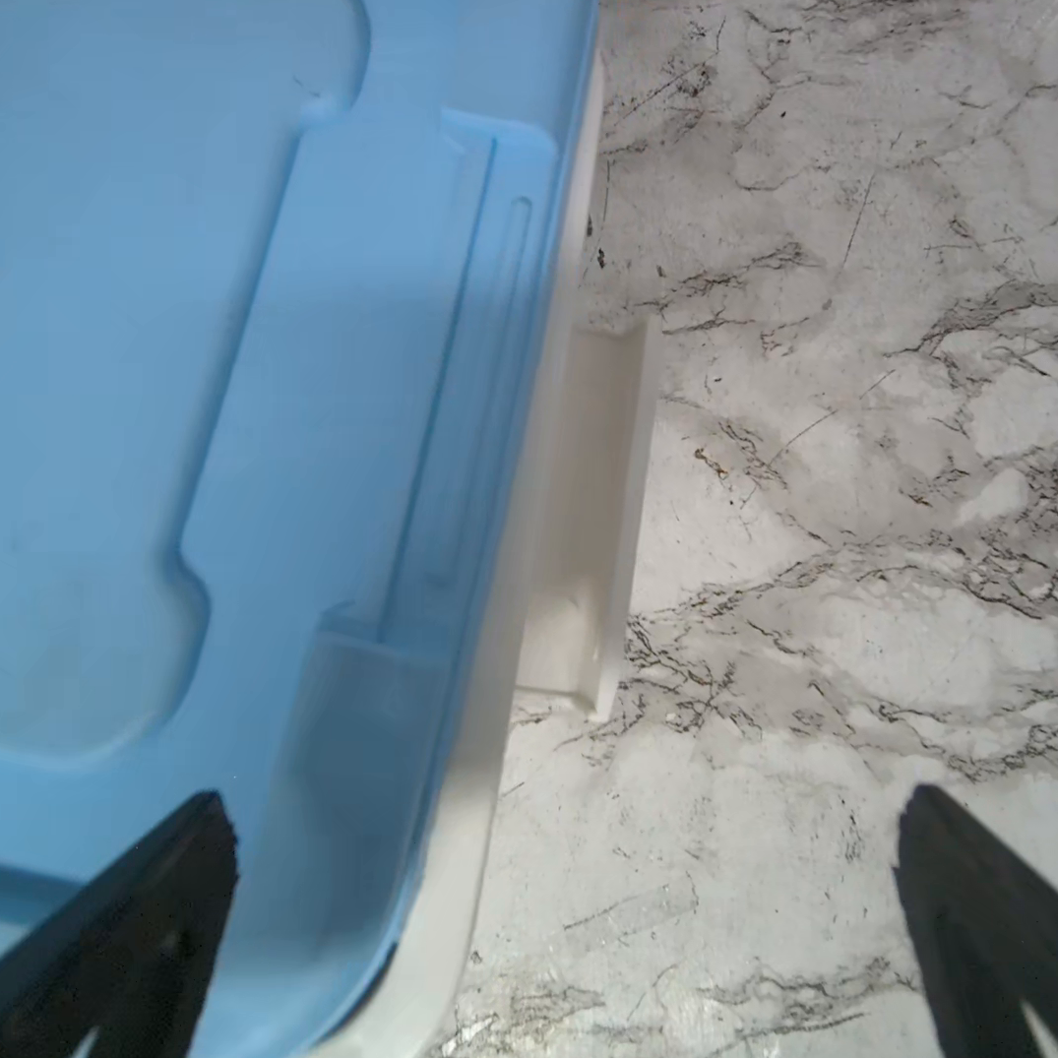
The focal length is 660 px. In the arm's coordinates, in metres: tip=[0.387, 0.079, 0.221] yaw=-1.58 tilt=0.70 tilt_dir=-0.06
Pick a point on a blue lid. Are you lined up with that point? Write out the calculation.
Blue lid: at (68, 552)
Where the gripper would land if lowered vertically: (531, 691)
Gap right in the picture: about -0.090 m
Gap up in the picture: about 0.041 m
Picture right, in the arm's axes = (cos(yaw), sin(yaw)) = (cos(-1.58), sin(-1.58)) = (-0.009, -1.000)
Picture up, in the arm's axes = (-sin(yaw), cos(yaw)) = (1.000, -0.009)
Move = gap right * picture right + gap up * picture up = -0.090 * (-0.009, -1.000) + 0.041 * (1.000, -0.009) = (0.042, 0.090) m
New position = tip + move = (0.387, 0.079) + (0.042, 0.090) = (0.429, 0.169) m
Length of the move = sqrt(0.042^2 + 0.090^2) = 0.099 m
Lined up (within 0.02 m)? 0.099 >= 0.02, so no
